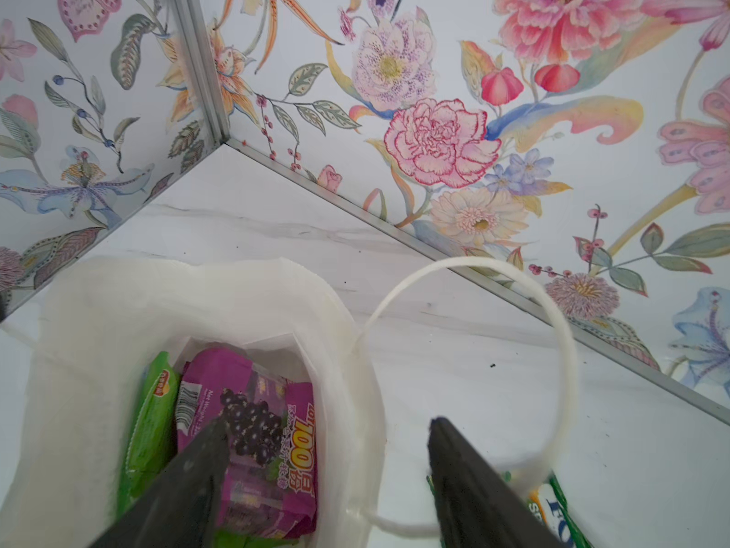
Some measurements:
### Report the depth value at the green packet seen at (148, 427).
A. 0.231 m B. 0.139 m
A. 0.231 m

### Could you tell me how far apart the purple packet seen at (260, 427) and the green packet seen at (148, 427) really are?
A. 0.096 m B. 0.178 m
A. 0.096 m

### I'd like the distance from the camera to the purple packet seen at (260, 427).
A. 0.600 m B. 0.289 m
B. 0.289 m

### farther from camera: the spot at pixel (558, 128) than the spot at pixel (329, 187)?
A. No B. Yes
A. No

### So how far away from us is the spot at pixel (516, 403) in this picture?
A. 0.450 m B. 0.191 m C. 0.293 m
A. 0.450 m

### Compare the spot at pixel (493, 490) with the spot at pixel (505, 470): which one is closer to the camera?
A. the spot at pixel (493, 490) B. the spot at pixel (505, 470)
A. the spot at pixel (493, 490)

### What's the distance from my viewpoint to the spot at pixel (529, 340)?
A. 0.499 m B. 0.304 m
A. 0.499 m

